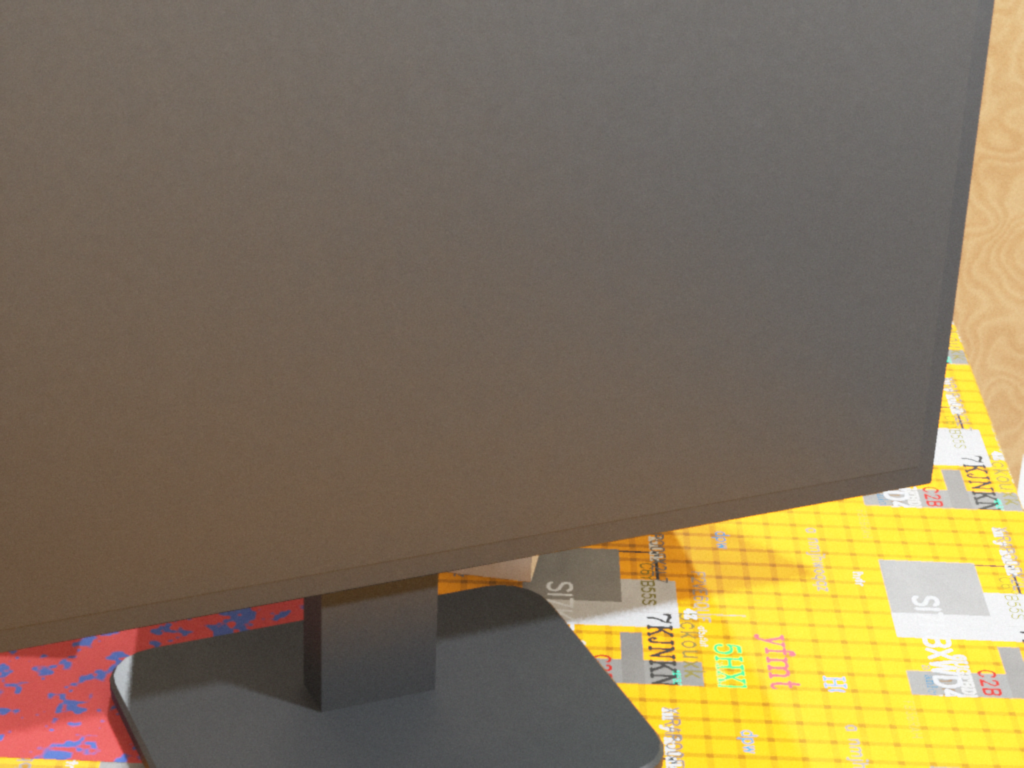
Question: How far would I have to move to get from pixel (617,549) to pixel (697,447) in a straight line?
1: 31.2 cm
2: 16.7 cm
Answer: 2: 16.7 cm

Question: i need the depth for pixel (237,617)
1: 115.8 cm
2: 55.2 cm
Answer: 1: 115.8 cm

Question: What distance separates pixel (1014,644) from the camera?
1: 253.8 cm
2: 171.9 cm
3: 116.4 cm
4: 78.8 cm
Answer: 3: 116.4 cm

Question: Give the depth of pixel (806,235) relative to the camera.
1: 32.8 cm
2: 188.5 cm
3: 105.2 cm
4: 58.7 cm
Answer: 3: 105.2 cm

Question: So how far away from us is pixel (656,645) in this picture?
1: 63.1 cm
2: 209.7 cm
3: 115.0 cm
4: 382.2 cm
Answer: 3: 115.0 cm

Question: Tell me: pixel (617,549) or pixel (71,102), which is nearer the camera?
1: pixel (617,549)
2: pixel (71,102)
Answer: 2: pixel (71,102)

